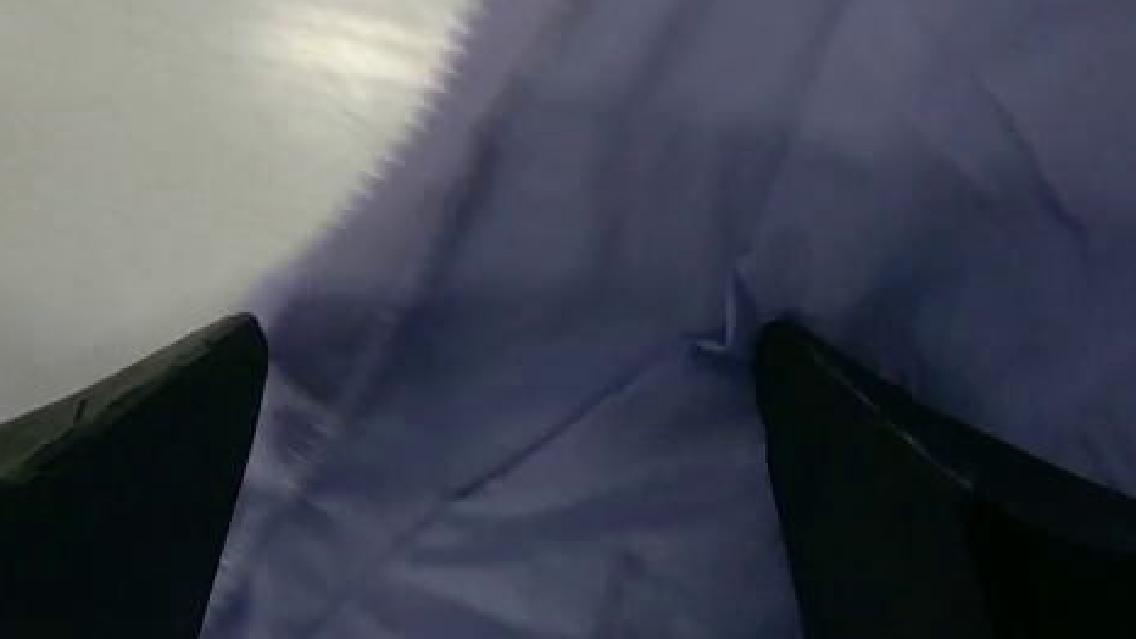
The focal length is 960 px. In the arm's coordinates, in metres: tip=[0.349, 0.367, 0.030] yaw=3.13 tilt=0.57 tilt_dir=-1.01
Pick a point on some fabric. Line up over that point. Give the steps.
Fabric: pixel (888, 35)
Going straight down, the gripper lands at: (513, 335)
Gap right in the image ≈ 0.049 m
Gap up in the image ≈ 0.051 m
Image right, in the arm's axes = (cos(yaw), sin(yaw)) = (cos(3.13), sin(3.13)) = (-1.000, 0.012)
Image up, in the arm's axes = (-sin(yaw), cos(yaw)) = (-0.012, -1.000)
Move = gap right × image right + gap up × image up = 0.049 × (-1.000, 0.012) + 0.051 × (-0.012, -1.000) = (-0.050, -0.050) m
Target = tip + move = (0.349, 0.367) + (-0.050, -0.050) = (0.299, 0.317) m
Distance to move = √((-0.050)² + (-0.050)²) = 0.071 m
Already lined up (within 0.02 m)? 0.071 ≥ 0.02, so no
